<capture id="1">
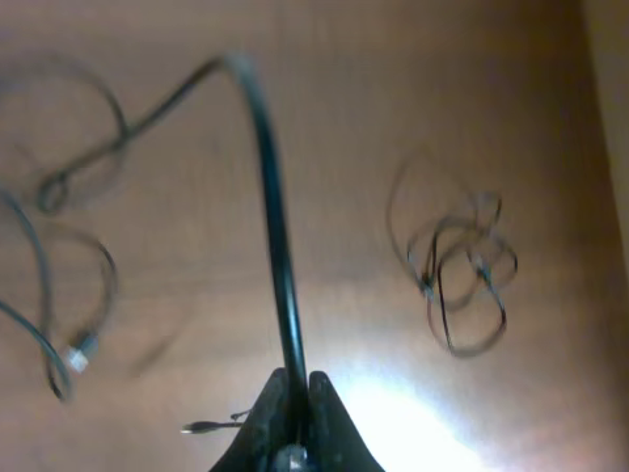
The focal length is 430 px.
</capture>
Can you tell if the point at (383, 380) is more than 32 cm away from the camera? Yes
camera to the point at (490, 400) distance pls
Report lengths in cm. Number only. 51.7
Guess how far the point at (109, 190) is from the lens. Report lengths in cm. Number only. 38.9
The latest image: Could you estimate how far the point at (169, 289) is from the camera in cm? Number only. 40.0
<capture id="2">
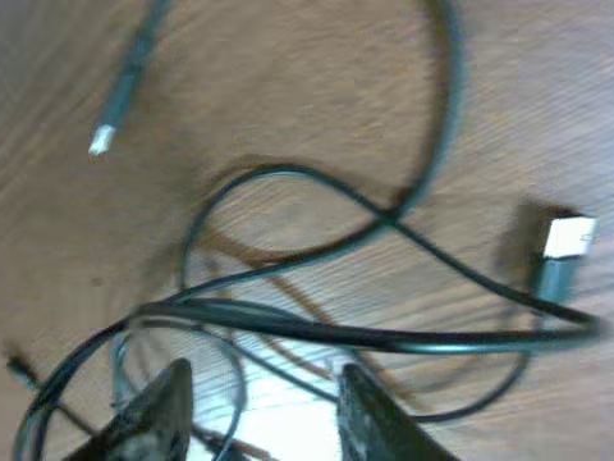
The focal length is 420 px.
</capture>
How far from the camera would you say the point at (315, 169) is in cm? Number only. 15.3
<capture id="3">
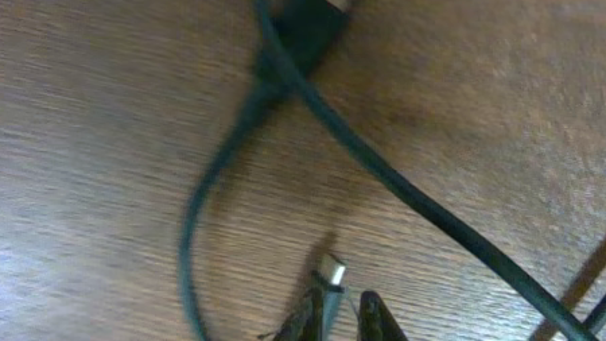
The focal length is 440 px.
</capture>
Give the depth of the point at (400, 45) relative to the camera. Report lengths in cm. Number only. 11.3
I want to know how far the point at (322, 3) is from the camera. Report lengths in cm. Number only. 11.5
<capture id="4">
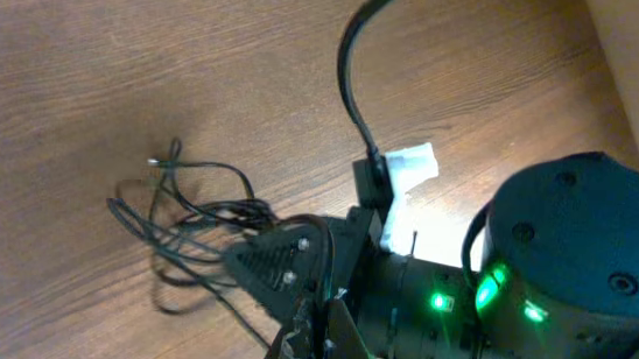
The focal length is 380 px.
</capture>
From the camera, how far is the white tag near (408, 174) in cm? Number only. 24.5
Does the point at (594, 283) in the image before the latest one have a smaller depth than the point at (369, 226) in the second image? Yes
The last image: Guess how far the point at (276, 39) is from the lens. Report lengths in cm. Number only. 42.2
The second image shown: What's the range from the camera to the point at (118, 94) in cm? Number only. 15.9
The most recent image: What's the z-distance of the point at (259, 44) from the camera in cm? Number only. 41.5
